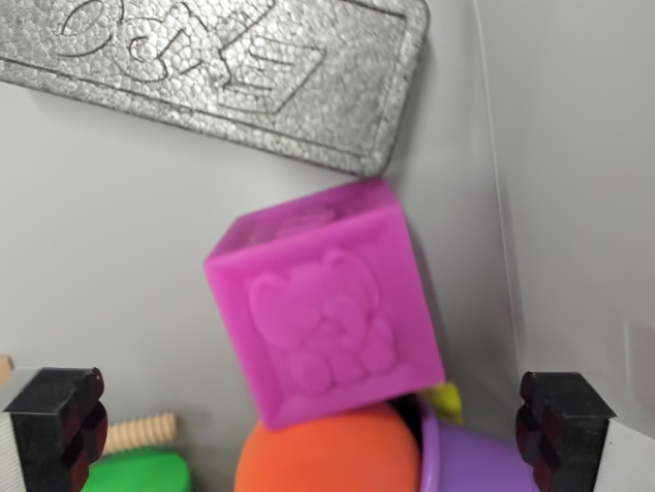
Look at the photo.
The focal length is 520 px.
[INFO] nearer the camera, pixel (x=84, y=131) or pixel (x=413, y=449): pixel (x=413, y=449)
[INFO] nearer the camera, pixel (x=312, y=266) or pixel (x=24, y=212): pixel (x=312, y=266)
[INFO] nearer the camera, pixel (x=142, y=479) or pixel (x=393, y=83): pixel (x=393, y=83)
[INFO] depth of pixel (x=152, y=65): 0.150 m
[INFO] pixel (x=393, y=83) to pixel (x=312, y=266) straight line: 0.057 m
